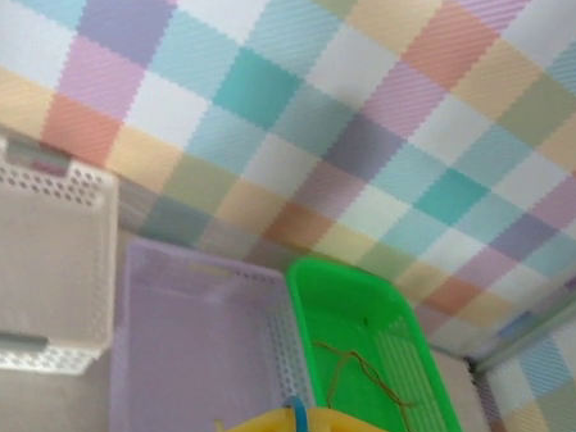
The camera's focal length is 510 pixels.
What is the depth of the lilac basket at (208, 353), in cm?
66.9
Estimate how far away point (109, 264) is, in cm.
61.6
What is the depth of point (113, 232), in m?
0.651
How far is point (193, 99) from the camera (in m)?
0.654
